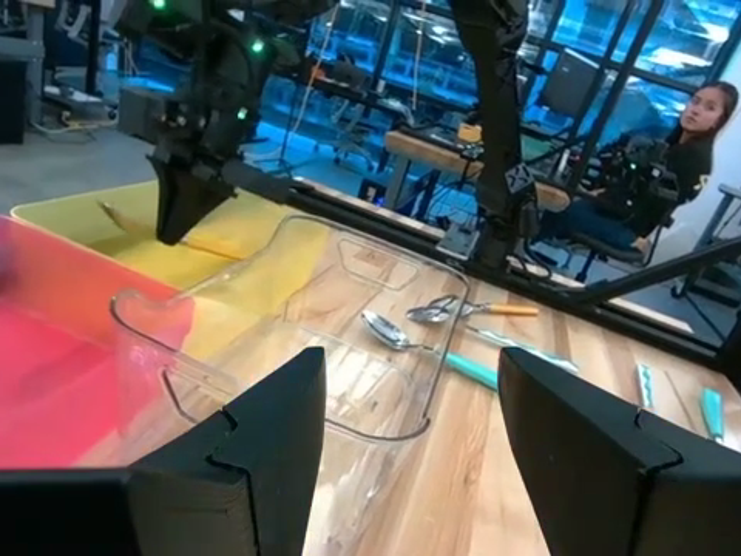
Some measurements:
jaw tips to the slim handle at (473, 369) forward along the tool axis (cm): 32.9
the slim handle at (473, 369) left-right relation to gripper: right
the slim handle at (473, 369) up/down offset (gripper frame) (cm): 18.8 down
